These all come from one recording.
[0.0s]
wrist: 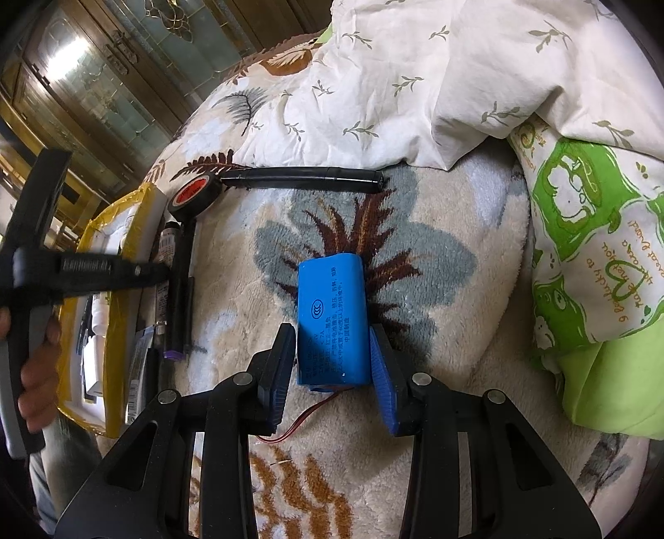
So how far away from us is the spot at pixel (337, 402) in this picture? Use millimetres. 110 mm.
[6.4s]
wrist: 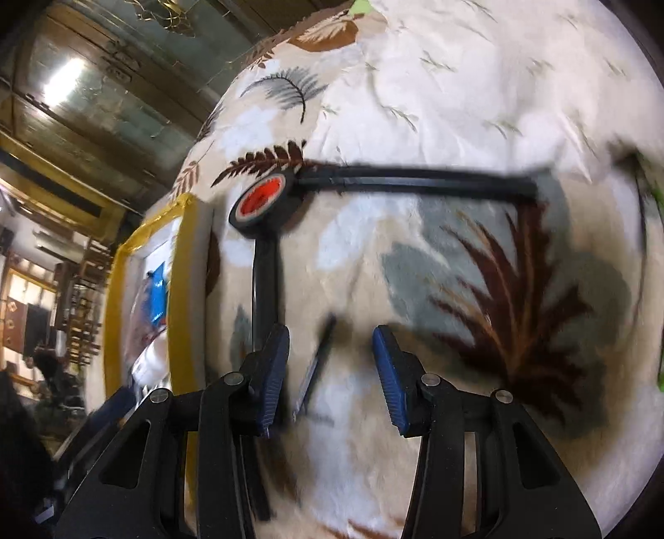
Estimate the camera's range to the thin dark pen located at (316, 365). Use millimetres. 140 mm.
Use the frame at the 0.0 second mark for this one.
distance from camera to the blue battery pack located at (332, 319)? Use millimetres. 112 mm.
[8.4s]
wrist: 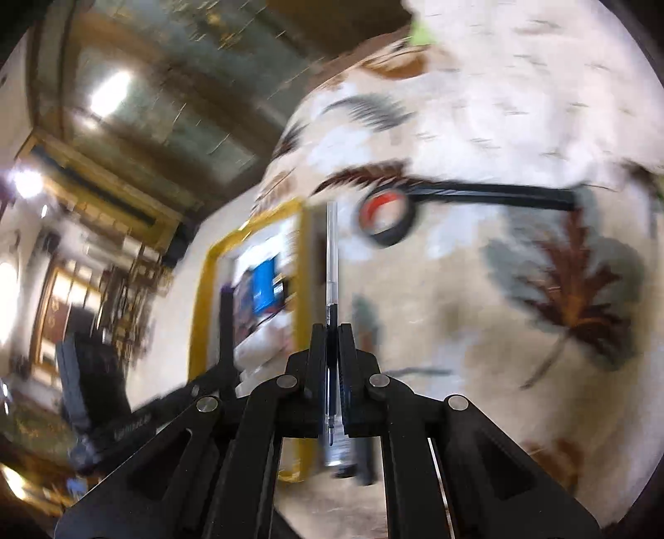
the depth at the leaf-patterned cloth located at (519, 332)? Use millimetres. 131 mm.
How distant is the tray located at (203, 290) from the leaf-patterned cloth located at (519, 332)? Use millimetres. 371 mm.
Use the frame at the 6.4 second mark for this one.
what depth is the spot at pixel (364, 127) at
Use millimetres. 149 mm.
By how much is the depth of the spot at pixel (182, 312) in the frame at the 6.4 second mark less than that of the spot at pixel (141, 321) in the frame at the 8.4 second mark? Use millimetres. 2631 mm.
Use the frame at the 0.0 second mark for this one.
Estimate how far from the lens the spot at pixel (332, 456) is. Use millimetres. 97 mm.
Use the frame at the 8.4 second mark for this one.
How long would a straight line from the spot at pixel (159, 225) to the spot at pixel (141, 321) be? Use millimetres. 1490 mm.
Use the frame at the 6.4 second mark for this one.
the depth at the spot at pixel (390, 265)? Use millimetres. 135 mm.
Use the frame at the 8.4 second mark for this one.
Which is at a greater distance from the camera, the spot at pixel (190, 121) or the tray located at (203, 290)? The spot at pixel (190, 121).
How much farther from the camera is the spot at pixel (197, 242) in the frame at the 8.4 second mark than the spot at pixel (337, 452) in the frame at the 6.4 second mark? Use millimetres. 2146 mm.
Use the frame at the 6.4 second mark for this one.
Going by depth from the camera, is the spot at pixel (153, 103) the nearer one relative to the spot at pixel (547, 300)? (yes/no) No.
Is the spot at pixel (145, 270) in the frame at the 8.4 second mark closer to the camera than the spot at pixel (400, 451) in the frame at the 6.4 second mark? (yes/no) No.
